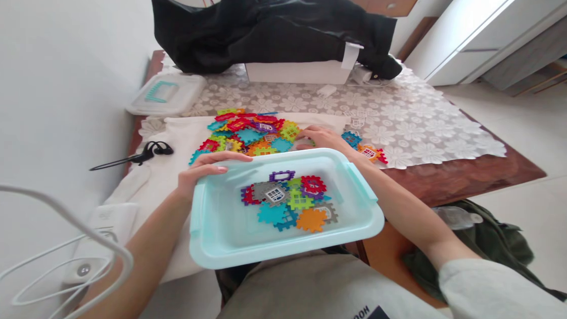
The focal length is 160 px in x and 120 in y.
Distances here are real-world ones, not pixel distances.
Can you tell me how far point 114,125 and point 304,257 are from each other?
71.6 centimetres

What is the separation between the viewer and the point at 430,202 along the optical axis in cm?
36.3

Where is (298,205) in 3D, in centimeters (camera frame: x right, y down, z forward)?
(3.1, 12.1, 31.8)

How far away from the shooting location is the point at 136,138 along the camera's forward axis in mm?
437

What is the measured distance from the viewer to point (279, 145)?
0.41 meters

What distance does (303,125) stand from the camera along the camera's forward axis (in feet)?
1.45

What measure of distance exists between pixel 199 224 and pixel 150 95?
54.7 cm

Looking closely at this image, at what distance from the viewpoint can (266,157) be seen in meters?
0.27

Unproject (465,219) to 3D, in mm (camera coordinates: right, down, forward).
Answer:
(512, 223, 440)

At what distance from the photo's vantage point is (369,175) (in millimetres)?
312

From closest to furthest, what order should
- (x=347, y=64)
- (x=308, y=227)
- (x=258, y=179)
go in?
(x=308, y=227)
(x=258, y=179)
(x=347, y=64)

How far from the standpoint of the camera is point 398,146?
432mm

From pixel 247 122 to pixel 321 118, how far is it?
0.22 meters

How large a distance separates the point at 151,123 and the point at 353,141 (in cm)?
54.6

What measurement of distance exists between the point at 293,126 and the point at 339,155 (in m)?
0.21

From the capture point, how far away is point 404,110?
1.664 ft

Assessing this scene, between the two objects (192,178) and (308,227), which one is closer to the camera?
(192,178)

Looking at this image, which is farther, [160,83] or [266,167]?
[160,83]

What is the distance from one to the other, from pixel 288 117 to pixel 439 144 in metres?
0.44

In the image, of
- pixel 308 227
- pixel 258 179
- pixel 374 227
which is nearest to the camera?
pixel 374 227

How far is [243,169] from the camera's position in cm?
28.5

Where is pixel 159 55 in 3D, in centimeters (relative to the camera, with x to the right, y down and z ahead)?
(-49.3, -55.1, 64.1)
